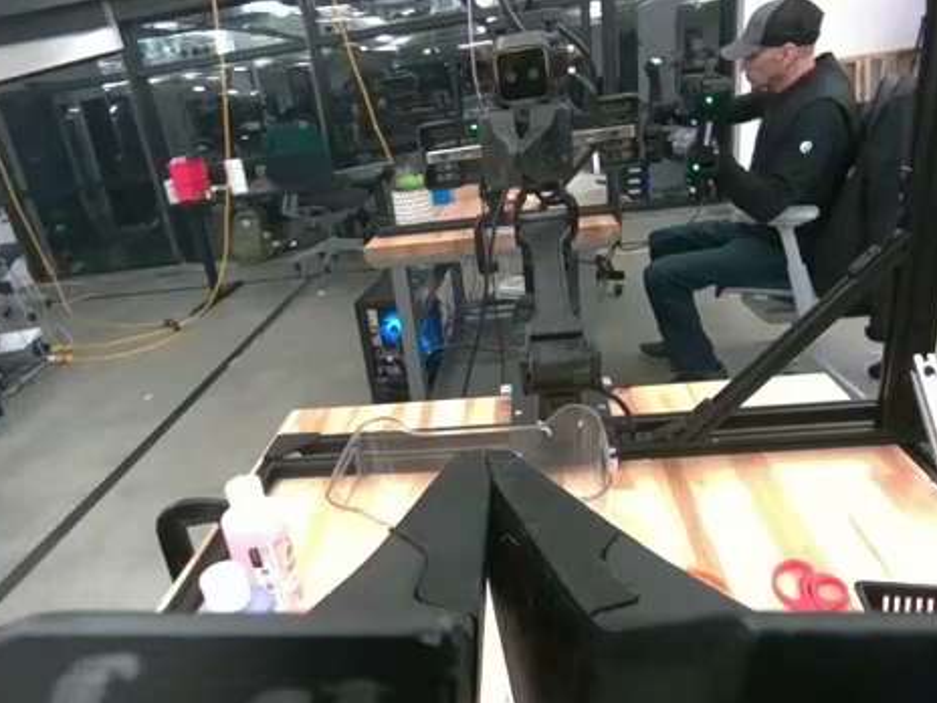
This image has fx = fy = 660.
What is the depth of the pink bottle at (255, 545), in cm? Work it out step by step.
Actual span ≈ 4.6 cm
Edge pixels: (231, 555), (288, 534)
Apparent span = √((288 − 231)² + (555 − 534)²) = 61 px
Distance = focal length × actual span / apparent span = 660 × 4.6 / 61 = 49.8 cm
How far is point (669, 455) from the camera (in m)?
0.755
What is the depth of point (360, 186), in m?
4.013
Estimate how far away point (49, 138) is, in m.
4.742
